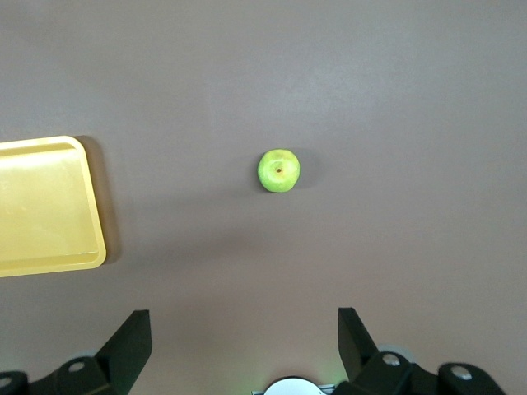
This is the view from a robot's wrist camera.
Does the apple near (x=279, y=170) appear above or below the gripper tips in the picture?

The apple near (x=279, y=170) appears above the gripper tips in the picture.

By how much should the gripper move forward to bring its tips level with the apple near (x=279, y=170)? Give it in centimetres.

The apple near (x=279, y=170) is 39.8 centimetres ahead.

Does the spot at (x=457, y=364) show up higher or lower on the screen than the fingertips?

The spot at (x=457, y=364) is lower in the image.

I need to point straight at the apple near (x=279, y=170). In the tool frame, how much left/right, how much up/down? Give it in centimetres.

Go 3.9 centimetres right and 6.3 centimetres up.

